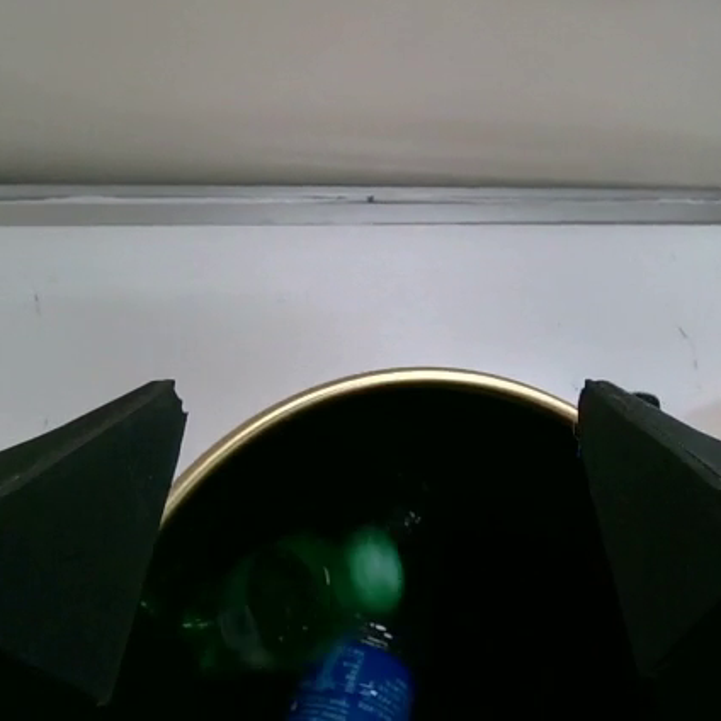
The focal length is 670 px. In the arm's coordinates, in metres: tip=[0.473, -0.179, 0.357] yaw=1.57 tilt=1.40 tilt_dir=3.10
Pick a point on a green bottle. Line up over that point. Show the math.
Green bottle: pixel (286, 602)
Where the gripper would land: (284, 558)
Error right in the picture: about 0.003 m
Error up in the picture: about -0.021 m
Picture right, in the arm's axes = (cos(yaw), sin(yaw)) = (cos(1.57), sin(1.57)) = (0.001, 1.000)
Picture up, in the arm's axes = (-sin(yaw), cos(yaw)) = (-1.000, 0.001)
Move = error right * picture right + error up * picture up = 0.003 * (0.001, 1.000) + (-0.021) * (-1.000, 0.001) = (0.021, 0.003) m
Goal = tip + move = (0.473, -0.179) + (0.021, 0.003) = (0.494, -0.176) m
Distance to move = sqrt(0.021^2 + 0.003^2) = 0.021 m
Already lined up (within 0.02 m)? 0.021 >= 0.02, so no
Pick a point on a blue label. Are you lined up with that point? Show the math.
Blue label: pixel (357, 686)
Where the gripper would land: (284, 558)
Error right in the picture: about 0.040 m
Error up in the picture: about -0.059 m
Picture right, in the arm's axes = (cos(yaw), sin(yaw)) = (cos(1.57), sin(1.57)) = (0.001, 1.000)
Picture up, in the arm's axes = (-sin(yaw), cos(yaw)) = (-1.000, 0.001)
Move = error right * picture right + error up * picture up = 0.040 * (0.001, 1.000) + (-0.059) * (-1.000, 0.001) = (0.059, 0.040) m
Goal = tip + move = (0.473, -0.179) + (0.059, 0.040) = (0.532, -0.139) m
Distance to move = sqrt(0.059^2 + 0.040^2) = 0.071 m
Lined up (within 0.02 m)? 0.071 >= 0.02, so no
